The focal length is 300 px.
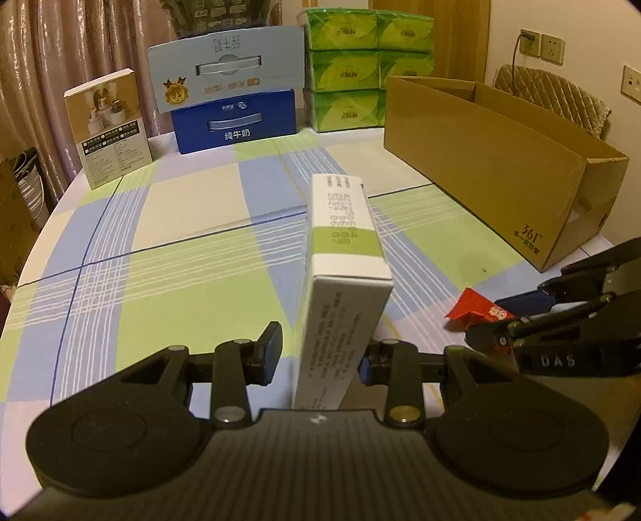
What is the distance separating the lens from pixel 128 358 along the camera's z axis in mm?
197

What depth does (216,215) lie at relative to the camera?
34.4 centimetres

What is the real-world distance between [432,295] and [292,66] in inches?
18.07

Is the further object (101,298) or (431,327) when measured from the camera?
(101,298)

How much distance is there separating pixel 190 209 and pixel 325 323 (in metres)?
0.328

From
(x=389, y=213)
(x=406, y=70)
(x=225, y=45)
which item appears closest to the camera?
(x=389, y=213)

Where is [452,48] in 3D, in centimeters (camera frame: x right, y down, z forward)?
(43.7, -67.2, 72.8)

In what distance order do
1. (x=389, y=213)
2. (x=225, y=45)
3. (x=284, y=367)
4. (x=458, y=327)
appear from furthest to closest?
(x=225, y=45) > (x=389, y=213) > (x=458, y=327) > (x=284, y=367)

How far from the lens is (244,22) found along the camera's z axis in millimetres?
393

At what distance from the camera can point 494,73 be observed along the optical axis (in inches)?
31.21

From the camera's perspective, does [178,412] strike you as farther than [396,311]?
No

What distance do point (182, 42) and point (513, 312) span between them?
57.9cm

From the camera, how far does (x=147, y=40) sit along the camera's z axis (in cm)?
95.5

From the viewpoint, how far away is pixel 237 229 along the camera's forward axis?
1.060ft

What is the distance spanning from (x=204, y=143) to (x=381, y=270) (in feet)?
1.725

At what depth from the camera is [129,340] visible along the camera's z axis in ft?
0.690

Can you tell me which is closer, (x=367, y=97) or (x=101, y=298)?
(x=101, y=298)

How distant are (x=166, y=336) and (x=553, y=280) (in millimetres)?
306

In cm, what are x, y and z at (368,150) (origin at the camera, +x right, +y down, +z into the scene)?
(8.6, -18.1, 48.6)

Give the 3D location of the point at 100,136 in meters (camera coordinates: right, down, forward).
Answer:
(-0.375, -0.204, 0.382)

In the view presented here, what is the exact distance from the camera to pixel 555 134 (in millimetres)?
338

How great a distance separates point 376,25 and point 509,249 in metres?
0.465

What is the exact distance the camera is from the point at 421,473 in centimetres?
4.1
